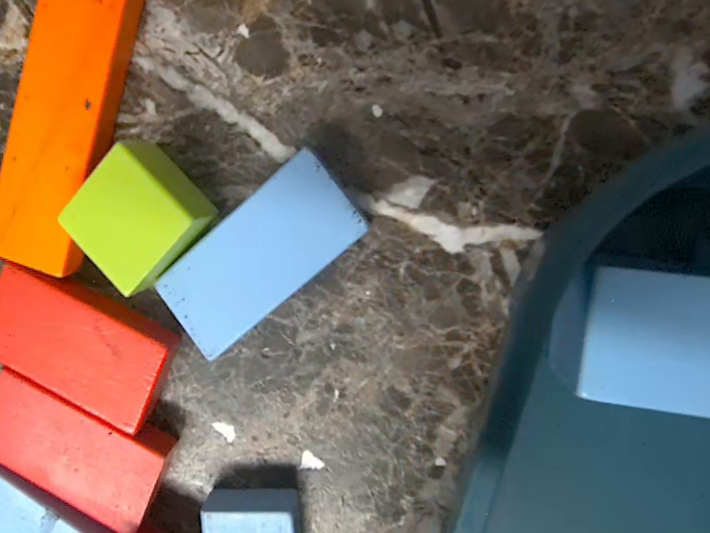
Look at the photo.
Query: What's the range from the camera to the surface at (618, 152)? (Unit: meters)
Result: Roughly 0.195 m from the viewpoint.
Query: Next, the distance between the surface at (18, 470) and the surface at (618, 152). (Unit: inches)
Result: I get 7.9 in.
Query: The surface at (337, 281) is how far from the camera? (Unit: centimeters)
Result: About 20.1 cm.
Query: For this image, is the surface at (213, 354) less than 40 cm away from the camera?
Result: yes
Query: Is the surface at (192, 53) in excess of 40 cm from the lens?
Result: no
